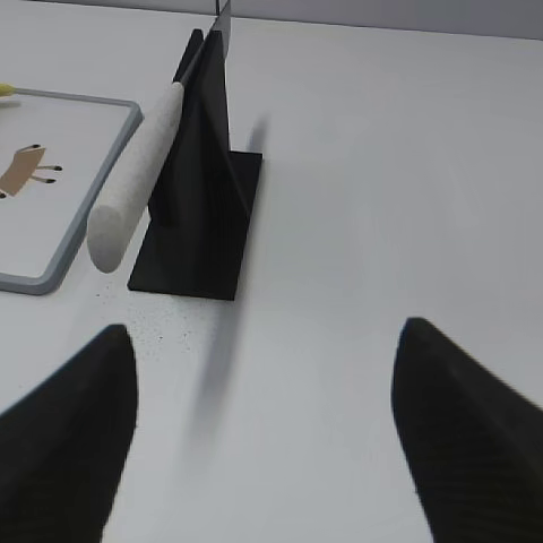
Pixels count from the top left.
I'm curious how wide the knife handle is. (in inches) -> 0.9
